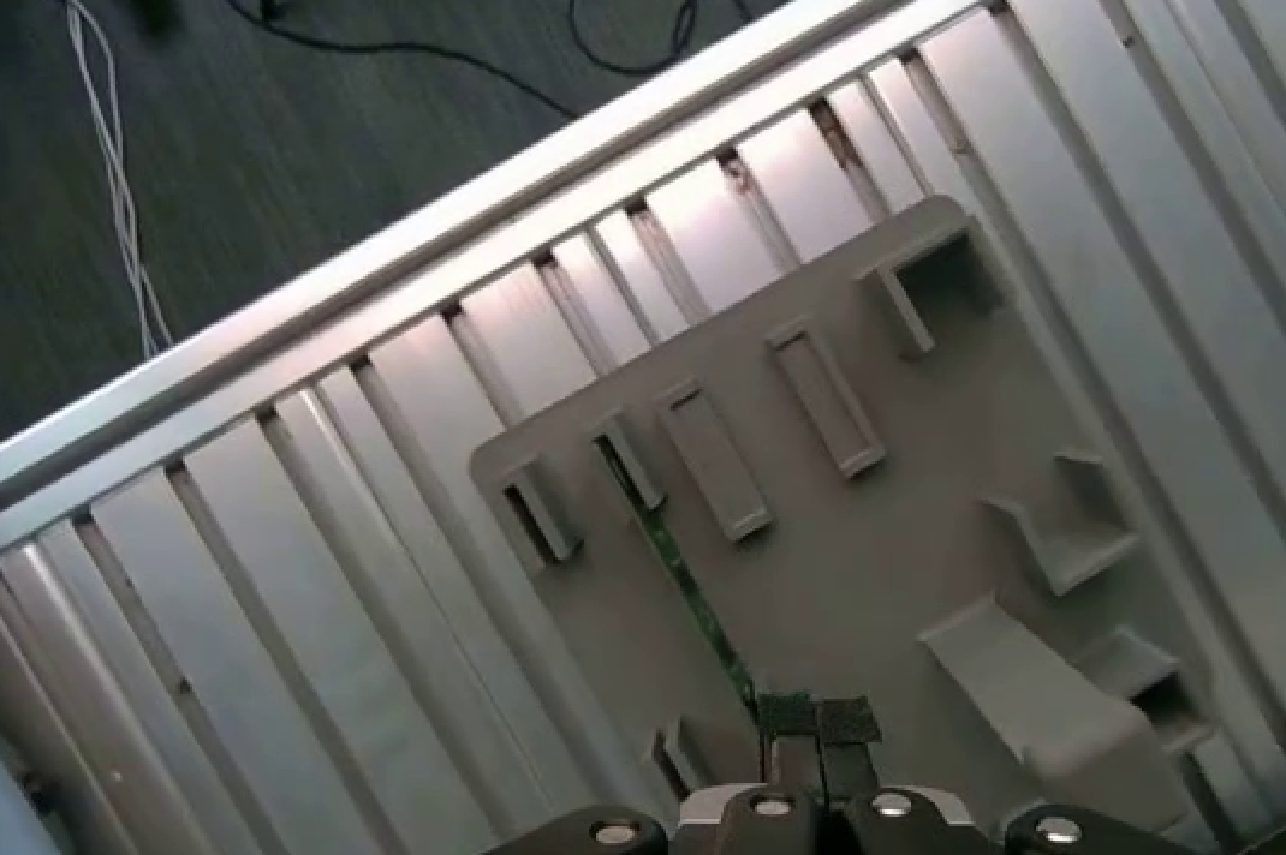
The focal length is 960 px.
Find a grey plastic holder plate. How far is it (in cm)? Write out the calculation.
Location: (871, 481)
Opposite edges: (709, 322), (984, 820)
Size in the image = √((984 − 709)² + (820 − 322)²) = 569 px
Actual size ≈ 21.4 cm
Distance from the camera = focal length × actual size / size in the image = 960 × 21.4 / 569 = 36.1 cm
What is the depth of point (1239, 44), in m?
0.37
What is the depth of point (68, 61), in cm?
117.1
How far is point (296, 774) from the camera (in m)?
0.35
